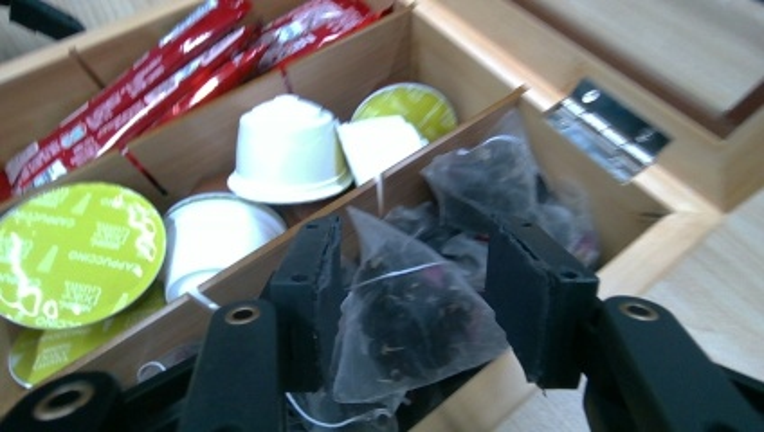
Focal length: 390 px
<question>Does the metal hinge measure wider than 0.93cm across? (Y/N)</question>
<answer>Y</answer>
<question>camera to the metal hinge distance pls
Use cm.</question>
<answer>13.9cm</answer>
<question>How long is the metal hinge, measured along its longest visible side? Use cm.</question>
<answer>3.8cm</answer>
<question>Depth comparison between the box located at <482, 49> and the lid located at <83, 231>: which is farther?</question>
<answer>the box</answer>
